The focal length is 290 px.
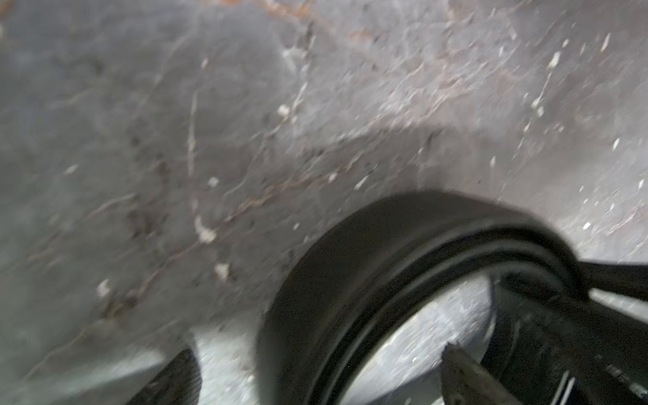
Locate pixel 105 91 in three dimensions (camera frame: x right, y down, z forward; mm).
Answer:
(-49, -23, 66)

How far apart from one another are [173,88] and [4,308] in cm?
6.3

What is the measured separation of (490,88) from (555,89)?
0.042m

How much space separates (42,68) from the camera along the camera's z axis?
0.061 m

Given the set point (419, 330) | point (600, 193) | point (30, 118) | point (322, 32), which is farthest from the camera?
point (600, 193)

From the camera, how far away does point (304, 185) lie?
0.093m

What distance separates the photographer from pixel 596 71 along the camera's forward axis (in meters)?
0.142

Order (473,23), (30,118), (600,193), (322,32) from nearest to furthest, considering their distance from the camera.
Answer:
1. (30,118)
2. (322,32)
3. (473,23)
4. (600,193)

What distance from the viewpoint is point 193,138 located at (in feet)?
0.250

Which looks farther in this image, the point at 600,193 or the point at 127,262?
the point at 600,193

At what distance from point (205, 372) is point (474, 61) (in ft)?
0.454

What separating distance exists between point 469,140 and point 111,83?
0.387ft

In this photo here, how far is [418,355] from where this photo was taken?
0.143 m

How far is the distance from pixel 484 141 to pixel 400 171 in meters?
0.043

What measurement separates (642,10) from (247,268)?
0.700 feet

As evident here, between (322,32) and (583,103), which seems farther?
(583,103)

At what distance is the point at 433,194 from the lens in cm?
11.2

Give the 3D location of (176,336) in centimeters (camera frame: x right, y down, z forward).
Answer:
(-4.5, 3.8, 8.9)

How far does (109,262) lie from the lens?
0.076 meters

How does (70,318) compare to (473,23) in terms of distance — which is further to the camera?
(473,23)

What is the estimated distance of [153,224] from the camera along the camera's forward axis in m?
0.078

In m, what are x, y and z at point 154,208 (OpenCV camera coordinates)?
(-0.045, 0.002, 0.077)

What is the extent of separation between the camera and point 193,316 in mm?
89
